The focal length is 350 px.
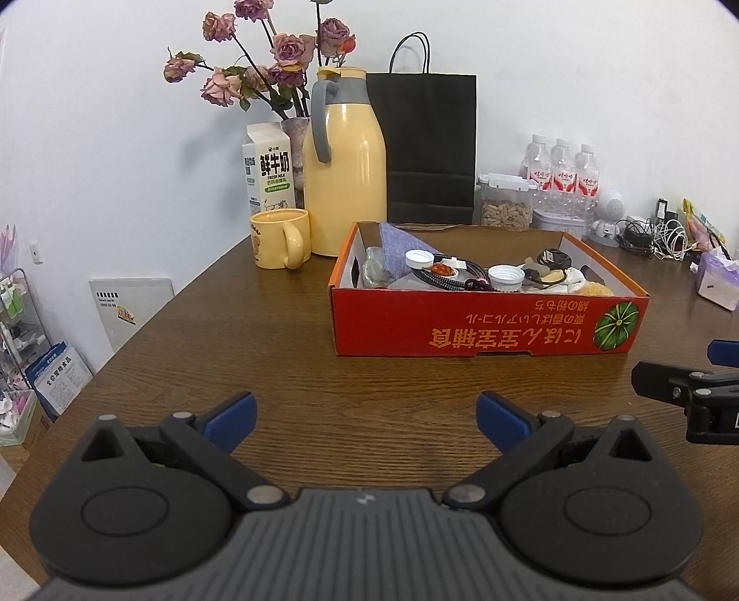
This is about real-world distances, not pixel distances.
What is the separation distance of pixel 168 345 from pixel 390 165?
1.657 ft

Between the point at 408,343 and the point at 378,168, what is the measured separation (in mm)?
334

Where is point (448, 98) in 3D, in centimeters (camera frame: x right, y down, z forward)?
(15.2, -39.0, 54.3)

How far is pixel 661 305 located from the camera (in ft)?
1.32

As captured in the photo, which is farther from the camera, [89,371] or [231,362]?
[89,371]

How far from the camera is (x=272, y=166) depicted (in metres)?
0.58

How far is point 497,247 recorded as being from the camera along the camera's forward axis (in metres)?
0.49

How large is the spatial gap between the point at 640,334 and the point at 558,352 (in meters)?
0.16

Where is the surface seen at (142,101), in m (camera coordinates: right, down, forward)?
(-0.618, -0.572, 0.669)

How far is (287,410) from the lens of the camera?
0.26 metres

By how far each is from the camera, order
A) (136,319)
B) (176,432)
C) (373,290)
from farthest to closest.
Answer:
(136,319), (373,290), (176,432)

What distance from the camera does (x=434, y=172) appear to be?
61.7 centimetres

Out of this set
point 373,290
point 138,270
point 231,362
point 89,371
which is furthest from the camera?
point 89,371

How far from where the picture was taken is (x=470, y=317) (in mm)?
292

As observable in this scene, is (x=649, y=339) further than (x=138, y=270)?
No

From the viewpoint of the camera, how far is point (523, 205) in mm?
600

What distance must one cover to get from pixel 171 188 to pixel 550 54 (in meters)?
1.01

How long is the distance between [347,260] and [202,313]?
20.2cm

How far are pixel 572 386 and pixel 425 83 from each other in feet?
1.86

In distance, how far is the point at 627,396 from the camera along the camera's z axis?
0.25 meters

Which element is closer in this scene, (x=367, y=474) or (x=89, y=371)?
(x=367, y=474)

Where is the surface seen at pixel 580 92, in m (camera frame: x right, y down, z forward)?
(0.498, -0.505, 0.569)

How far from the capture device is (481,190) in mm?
612
